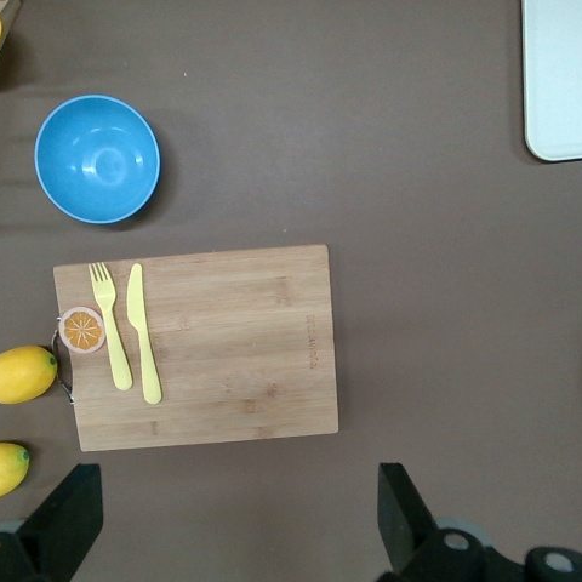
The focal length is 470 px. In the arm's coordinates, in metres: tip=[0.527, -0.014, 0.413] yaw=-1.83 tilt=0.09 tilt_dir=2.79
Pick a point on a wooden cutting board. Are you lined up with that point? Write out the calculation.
Wooden cutting board: pixel (240, 327)
Where the gripper would land: (264, 287)
Offset right in the image ≈ -0.030 m
Offset up in the image ≈ -0.049 m
Image right, in the arm's axes = (cos(yaw), sin(yaw)) = (cos(-1.83), sin(-1.83)) = (-0.256, -0.967)
Image up, in the arm's axes = (-sin(yaw), cos(yaw)) = (0.967, -0.256)
Move = offset right × image right + offset up × image up = -0.030 × (-0.256, -0.967) + (-0.049) × (0.967, -0.256) = (-0.040, 0.042) m
Goal = tip + move = (0.527, -0.014) + (-0.040, 0.042) = (0.487, 0.028) m
Distance to move = √((-0.040)² + 0.042²) = 0.058 m
Lined up (within 0.02 m)? 0.058 ≥ 0.02, so no
